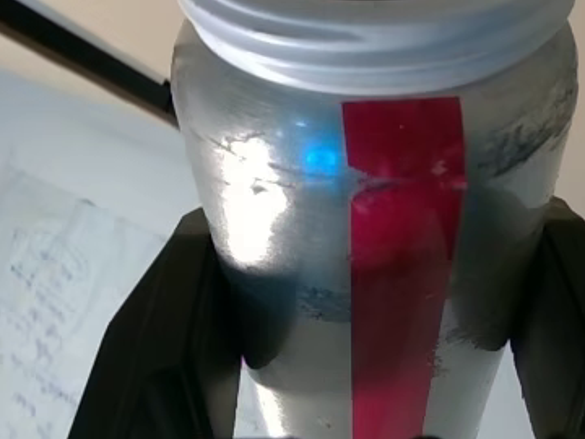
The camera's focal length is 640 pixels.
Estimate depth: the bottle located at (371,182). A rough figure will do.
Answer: I'd estimate 0.07 m.
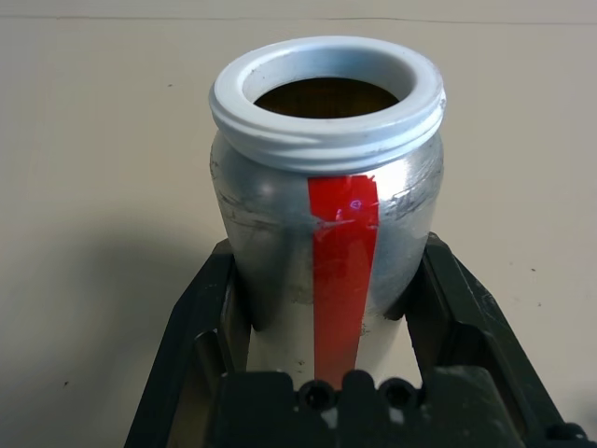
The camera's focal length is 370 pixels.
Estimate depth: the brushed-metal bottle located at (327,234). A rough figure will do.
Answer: I'd estimate 0.07 m.
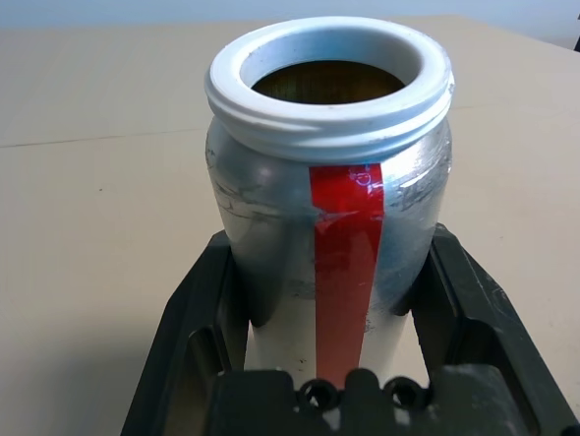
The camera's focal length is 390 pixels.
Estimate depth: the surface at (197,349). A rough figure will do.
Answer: I'd estimate 0.08 m.
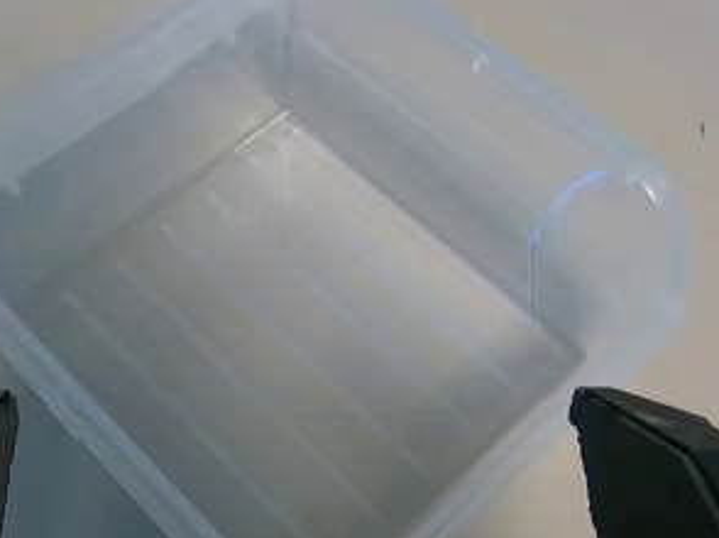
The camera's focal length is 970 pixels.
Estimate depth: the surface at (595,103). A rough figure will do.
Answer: I'd estimate 0.24 m.
